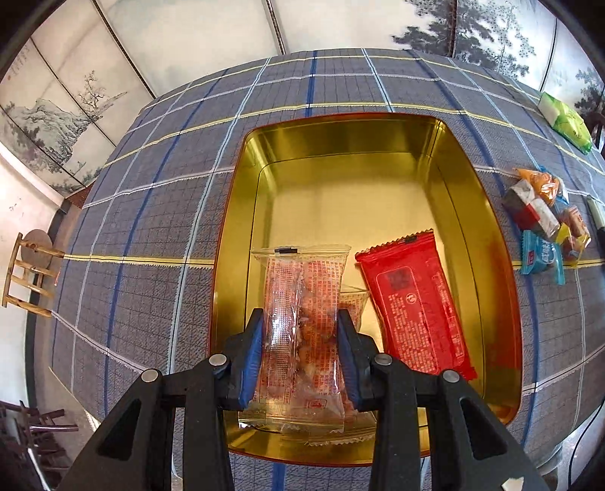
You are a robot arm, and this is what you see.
Prompt: Which is farther from the spot the photo was taken from, the surface at (240, 375) or the red packet? Answer in a sentence. (Use "can't see it" if it's out of view.)
Response: The red packet is further.

Prompt: how about the surface at (224, 306), is it farther than 6 centimetres from the camera
Return a boolean.
Response: True

Prompt: The surface at (127, 298) further away than the surface at (439, 128)? Return a boolean.
Response: True

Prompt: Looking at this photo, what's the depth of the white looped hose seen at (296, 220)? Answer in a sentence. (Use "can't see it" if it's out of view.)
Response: can't see it

Prompt: I'm wondering how far the surface at (311, 131) is from the open gold tin seen at (378, 136). Tell me briefly. (Use "can't see it" if it's out of view.)
Response: About 6.1 centimetres.

